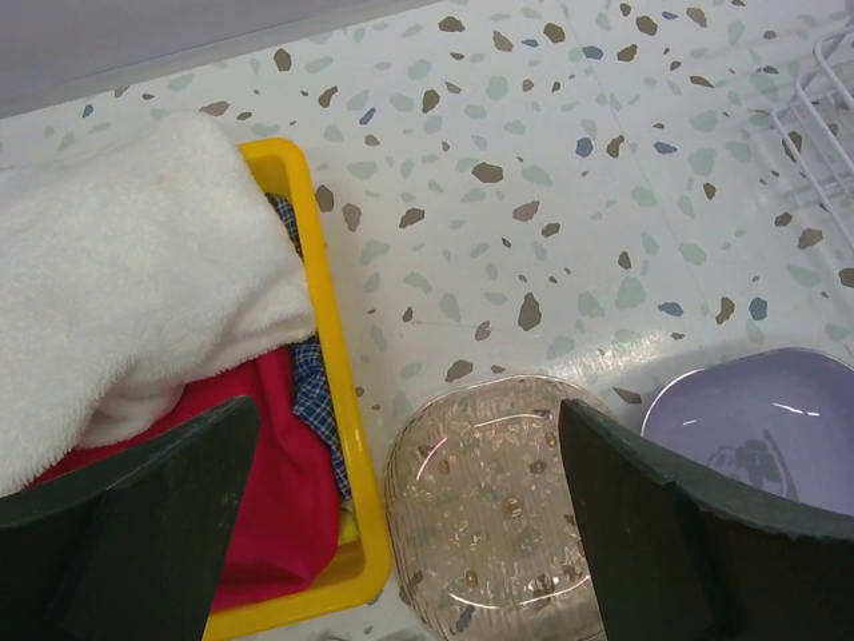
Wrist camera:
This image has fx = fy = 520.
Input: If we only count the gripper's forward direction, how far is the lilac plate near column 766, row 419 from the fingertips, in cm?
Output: 8.3 centimetres in the pointing direction.
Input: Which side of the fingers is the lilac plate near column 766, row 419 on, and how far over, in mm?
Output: 209 millimetres right, roughly.
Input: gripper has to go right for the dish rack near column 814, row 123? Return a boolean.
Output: True
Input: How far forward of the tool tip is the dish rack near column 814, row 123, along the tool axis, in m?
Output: The dish rack near column 814, row 123 is 0.272 metres ahead.
